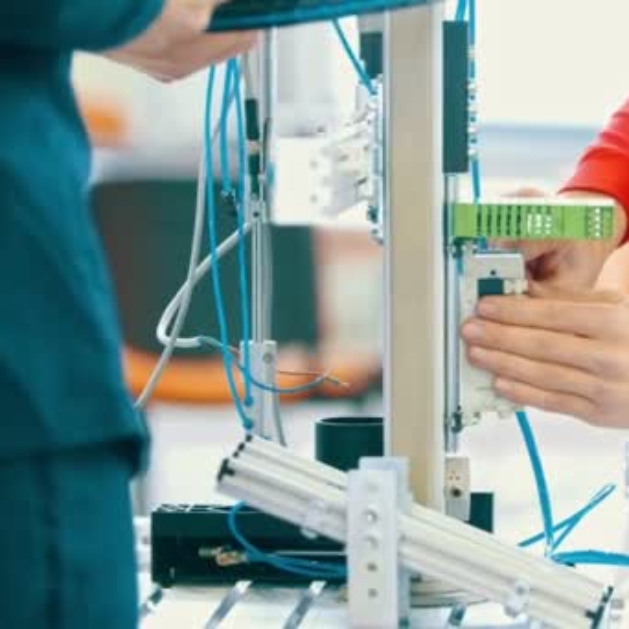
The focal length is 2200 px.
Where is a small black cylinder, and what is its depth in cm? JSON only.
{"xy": [348, 440], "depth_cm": 190.1}
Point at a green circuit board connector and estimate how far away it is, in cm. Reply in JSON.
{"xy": [534, 219], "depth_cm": 178.3}
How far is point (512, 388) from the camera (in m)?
1.82
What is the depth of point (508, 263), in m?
1.81
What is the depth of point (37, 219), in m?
1.43
